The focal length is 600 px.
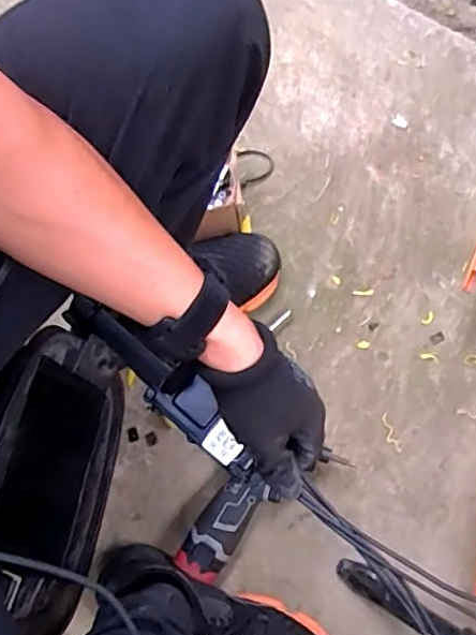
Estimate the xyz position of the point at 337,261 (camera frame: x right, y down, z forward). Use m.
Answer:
(0.130, -0.072, 0.782)

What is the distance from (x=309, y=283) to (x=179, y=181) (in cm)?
38.6

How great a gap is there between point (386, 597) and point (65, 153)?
0.540 meters

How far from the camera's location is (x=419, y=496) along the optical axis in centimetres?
69.3

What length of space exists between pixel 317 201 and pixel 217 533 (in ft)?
1.448

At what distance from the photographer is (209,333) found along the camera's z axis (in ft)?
1.253

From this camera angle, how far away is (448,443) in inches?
27.80

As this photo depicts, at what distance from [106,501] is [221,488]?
148 millimetres

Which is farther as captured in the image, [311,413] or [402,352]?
[402,352]

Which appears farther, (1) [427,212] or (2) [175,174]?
(1) [427,212]

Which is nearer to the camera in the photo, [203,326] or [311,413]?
[203,326]

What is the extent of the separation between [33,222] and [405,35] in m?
0.742

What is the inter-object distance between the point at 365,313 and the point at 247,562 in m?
0.331

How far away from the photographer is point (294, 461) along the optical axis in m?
0.446

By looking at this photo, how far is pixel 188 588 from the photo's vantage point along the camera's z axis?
1.906 feet

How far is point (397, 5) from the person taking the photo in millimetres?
898

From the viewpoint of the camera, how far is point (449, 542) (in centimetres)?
67.9

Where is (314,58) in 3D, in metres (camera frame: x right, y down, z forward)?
(0.112, -0.372, 0.878)

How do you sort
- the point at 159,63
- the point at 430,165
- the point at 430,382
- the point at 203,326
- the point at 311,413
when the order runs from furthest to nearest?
the point at 430,165, the point at 430,382, the point at 311,413, the point at 203,326, the point at 159,63

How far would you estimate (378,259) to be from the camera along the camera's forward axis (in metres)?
0.779

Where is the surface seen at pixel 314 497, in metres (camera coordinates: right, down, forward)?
(0.060, 0.139, 0.458)

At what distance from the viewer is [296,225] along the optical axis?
2.623ft

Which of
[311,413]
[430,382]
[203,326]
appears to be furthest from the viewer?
[430,382]
